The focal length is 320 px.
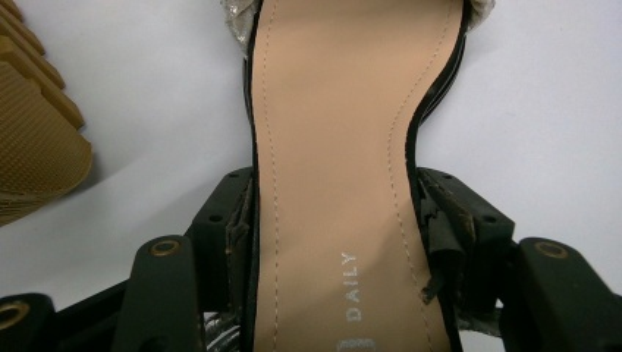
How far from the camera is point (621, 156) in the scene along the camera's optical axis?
5.20 inches

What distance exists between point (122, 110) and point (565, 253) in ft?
0.489

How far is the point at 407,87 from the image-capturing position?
0.318ft

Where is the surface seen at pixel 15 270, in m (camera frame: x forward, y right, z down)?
(0.116, -0.108, 0.035)

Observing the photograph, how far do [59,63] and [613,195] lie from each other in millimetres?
234

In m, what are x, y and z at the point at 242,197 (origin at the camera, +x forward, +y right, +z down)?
(0.082, -0.018, 0.005)

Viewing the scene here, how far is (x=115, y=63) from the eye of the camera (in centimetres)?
13.1

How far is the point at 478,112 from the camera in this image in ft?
0.438

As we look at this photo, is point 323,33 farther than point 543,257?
Yes

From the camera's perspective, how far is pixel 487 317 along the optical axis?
7.3cm

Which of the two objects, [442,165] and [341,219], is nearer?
[341,219]

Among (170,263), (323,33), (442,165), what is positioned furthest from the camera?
(442,165)

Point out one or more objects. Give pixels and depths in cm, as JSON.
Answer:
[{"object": "tan boot", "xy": [34, 147], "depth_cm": 8.8}]

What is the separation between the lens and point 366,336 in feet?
0.228

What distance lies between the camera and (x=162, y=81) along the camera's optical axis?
0.429 ft

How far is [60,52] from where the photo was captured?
0.131 metres

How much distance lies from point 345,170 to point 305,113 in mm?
21

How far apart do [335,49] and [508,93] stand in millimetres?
85
